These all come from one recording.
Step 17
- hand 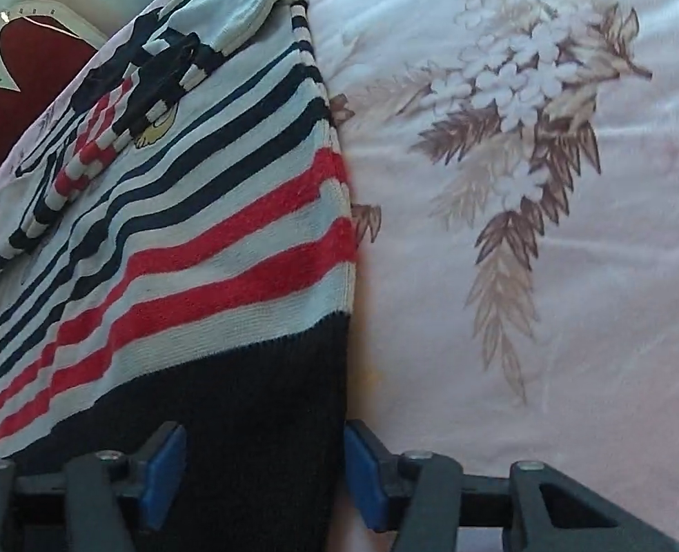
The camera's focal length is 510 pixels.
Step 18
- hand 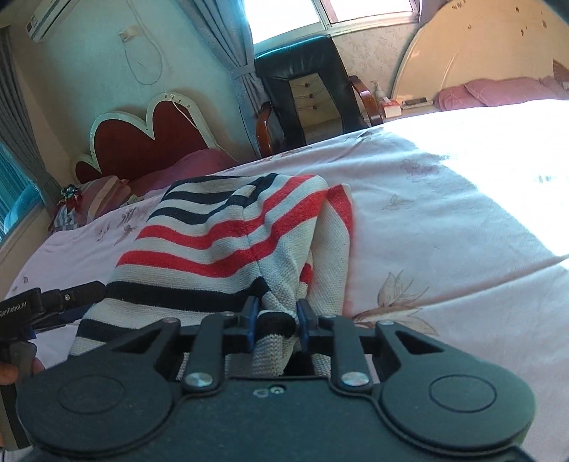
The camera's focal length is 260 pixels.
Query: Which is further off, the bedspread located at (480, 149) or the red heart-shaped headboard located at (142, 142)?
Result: red heart-shaped headboard
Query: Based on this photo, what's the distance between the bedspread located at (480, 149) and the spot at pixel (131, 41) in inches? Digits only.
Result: 74.1
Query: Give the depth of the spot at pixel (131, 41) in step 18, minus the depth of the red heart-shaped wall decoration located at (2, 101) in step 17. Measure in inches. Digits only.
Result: -21.2
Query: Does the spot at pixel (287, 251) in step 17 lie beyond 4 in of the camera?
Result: Yes.
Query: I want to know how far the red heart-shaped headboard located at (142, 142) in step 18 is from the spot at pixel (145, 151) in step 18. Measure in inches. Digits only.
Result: 2.7
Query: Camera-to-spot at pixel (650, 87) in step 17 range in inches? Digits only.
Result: 6.2
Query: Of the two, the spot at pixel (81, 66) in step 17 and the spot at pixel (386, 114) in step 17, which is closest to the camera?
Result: spot at pixel (386, 114) in step 17
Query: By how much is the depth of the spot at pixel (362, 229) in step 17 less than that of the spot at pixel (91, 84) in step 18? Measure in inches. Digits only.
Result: 43.2
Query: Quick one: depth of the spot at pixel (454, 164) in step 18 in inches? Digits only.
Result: 9.1
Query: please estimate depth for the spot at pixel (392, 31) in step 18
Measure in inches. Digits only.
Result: 39.9
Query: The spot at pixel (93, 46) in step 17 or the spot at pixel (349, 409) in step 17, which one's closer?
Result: spot at pixel (349, 409) in step 17
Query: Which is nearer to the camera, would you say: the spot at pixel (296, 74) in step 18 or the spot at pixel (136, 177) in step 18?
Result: spot at pixel (296, 74) in step 18
